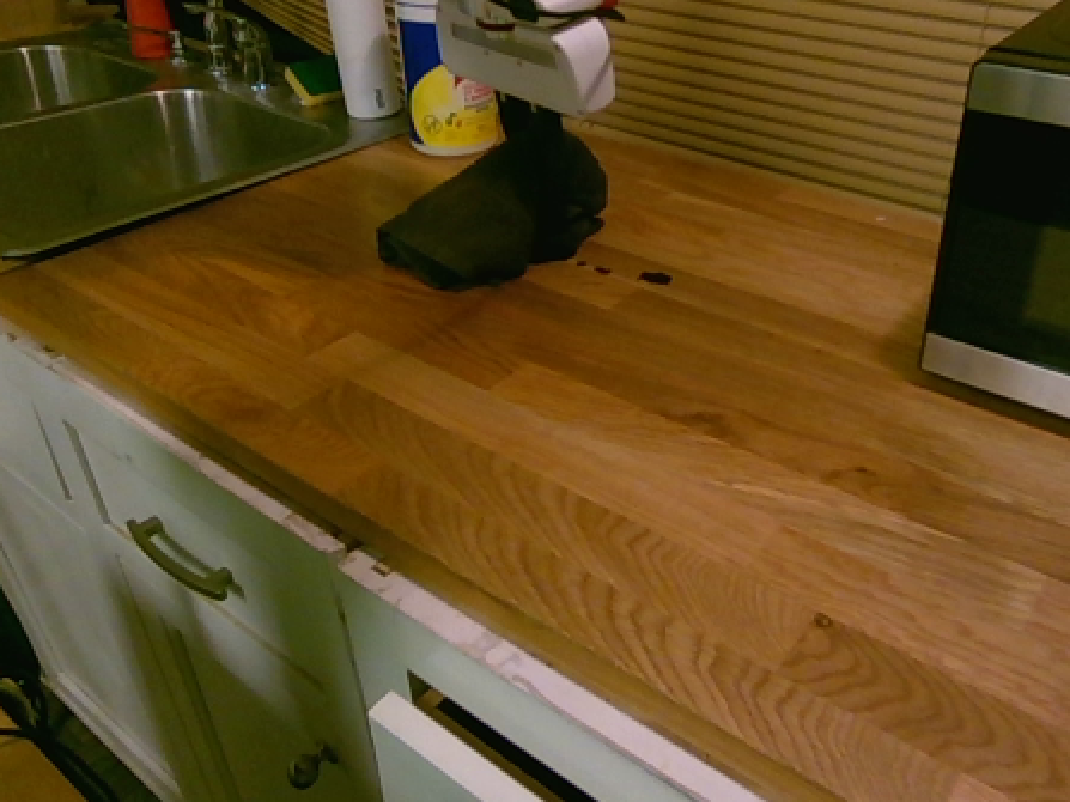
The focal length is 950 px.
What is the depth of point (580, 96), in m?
0.742
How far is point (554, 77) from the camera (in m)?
0.760
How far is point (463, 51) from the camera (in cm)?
84.1
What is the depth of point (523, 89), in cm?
80.0
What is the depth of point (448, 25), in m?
0.837
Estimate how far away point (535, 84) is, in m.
0.784
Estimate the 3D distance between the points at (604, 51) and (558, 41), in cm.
3.9
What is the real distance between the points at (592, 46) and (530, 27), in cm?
5.1
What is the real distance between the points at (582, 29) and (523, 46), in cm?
6.9
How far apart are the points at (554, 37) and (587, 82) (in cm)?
4.2
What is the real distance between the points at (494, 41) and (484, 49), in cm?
1.5
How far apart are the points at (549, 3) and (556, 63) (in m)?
0.056
